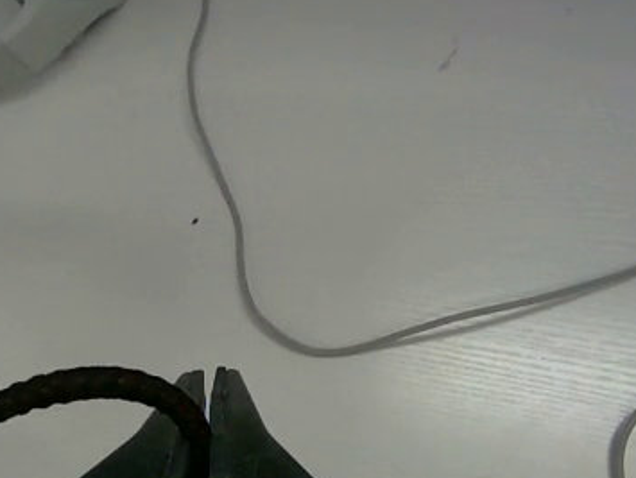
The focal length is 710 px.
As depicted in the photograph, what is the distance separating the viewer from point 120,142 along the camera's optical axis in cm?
47.3

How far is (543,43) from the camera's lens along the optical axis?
464mm

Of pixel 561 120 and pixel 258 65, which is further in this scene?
pixel 258 65

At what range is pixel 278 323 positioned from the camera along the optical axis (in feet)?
1.352

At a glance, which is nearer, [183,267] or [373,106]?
[183,267]

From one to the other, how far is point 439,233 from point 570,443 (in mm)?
133

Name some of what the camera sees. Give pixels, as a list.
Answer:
- light grey cable (233, 219)

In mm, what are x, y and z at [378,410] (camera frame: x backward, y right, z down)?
(-387, 33, 94)

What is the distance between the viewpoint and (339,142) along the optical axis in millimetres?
454

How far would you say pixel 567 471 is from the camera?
1.198ft

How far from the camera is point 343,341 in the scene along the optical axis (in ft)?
1.326

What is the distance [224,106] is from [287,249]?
11.3 cm

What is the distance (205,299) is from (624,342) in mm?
232

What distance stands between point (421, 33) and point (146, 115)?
7.44 inches

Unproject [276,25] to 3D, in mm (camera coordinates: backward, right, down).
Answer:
(-494, -29, -145)

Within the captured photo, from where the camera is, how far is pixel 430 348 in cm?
39.7

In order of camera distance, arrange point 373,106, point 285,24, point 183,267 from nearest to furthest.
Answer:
point 183,267, point 373,106, point 285,24

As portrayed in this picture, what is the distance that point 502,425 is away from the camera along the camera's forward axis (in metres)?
0.377
